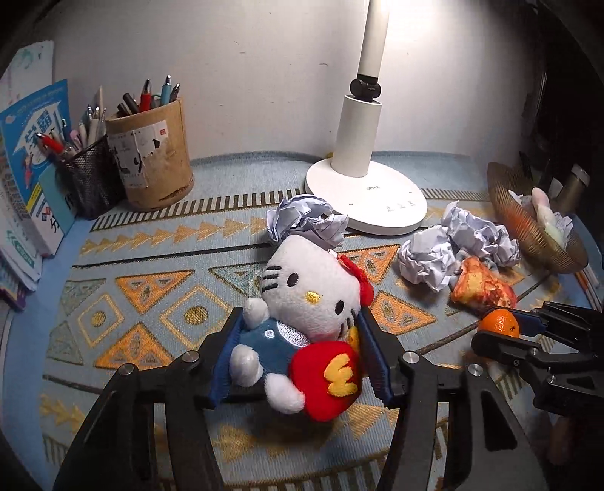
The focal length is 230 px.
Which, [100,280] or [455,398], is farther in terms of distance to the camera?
[100,280]

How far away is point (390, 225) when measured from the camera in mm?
219

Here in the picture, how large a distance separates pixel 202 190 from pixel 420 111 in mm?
359

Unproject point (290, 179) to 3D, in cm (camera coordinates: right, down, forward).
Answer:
(-1.1, -9.4, 29.1)

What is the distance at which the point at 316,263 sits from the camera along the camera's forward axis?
0.369 feet

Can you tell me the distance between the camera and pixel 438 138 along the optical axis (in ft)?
1.104

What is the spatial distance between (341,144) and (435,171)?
0.227 m

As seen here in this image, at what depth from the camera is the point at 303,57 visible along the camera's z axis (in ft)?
0.717

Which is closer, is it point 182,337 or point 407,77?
point 182,337

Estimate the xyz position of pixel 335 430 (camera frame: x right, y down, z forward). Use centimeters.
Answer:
(2.2, 10.9, 11.1)

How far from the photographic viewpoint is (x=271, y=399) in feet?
0.270

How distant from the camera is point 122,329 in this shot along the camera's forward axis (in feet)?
0.453

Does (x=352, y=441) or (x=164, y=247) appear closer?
(x=352, y=441)

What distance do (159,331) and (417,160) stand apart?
0.446 metres

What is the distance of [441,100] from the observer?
278mm

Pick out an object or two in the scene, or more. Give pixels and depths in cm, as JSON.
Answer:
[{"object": "plush", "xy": [302, 317], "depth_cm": 10.1}]

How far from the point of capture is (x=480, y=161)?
38.3 centimetres

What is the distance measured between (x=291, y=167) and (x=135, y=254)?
230mm
